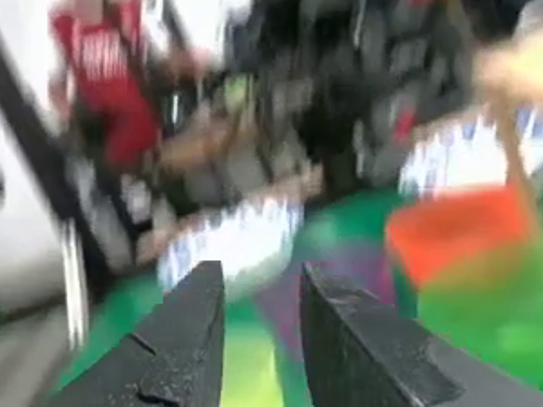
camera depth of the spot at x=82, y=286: 31.8 in
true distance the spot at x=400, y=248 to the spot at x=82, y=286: 18.7 in
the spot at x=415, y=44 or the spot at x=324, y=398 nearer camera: The spot at x=324, y=398
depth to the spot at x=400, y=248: 20.7 in
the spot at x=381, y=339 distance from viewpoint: 3.1 in
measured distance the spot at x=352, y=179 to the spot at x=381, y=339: 28.6 in
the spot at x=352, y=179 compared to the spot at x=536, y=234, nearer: The spot at x=536, y=234
